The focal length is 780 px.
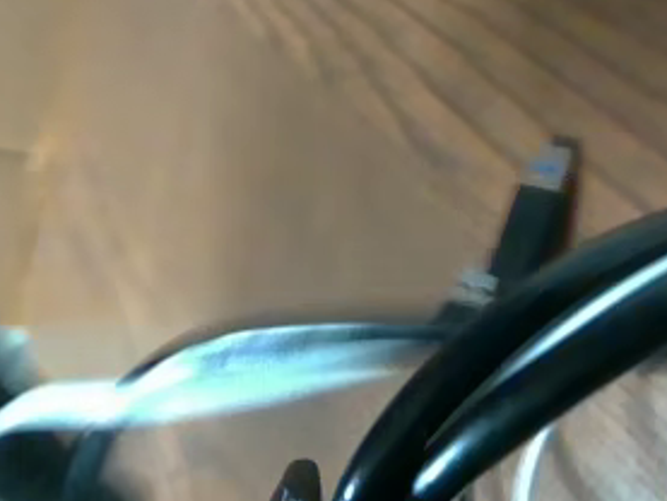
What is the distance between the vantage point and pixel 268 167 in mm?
371

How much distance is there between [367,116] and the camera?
30.1 cm

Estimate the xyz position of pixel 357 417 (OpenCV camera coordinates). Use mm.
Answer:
(9, 62, 290)

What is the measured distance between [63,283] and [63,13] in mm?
271

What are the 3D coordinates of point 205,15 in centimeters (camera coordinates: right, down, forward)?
(-7.4, -13.7, 45.6)

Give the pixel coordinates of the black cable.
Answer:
[634, 307]

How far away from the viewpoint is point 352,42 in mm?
314

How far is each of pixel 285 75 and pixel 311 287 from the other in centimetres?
10.4

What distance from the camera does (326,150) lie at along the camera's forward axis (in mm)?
325

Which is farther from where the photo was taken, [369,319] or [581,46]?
[369,319]

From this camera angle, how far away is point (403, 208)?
27.6 centimetres

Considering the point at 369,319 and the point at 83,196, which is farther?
the point at 83,196

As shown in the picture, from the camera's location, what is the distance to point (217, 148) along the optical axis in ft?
1.400

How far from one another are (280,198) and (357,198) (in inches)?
2.61

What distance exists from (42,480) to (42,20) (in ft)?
2.468

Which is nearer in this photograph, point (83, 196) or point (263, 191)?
point (263, 191)

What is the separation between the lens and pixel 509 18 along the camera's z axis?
0.777 ft

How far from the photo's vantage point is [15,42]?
770mm
